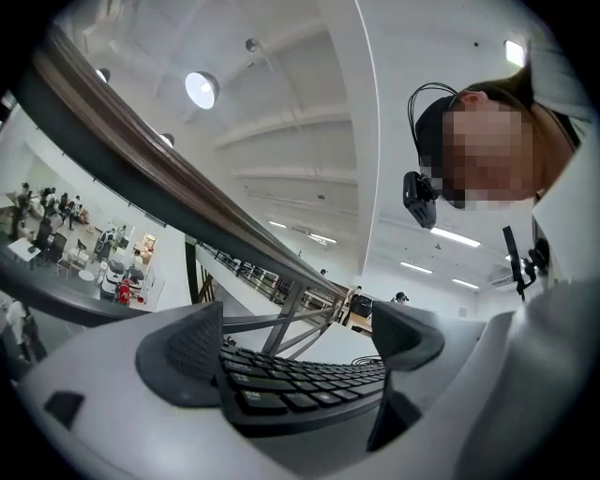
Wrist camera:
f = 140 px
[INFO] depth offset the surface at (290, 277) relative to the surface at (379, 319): 35 centimeters.
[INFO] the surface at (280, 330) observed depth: 45 centimeters.
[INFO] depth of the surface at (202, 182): 14 centimeters.
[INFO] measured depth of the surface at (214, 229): 18 centimeters.
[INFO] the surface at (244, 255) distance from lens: 25 centimeters.
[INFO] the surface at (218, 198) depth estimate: 17 centimeters.
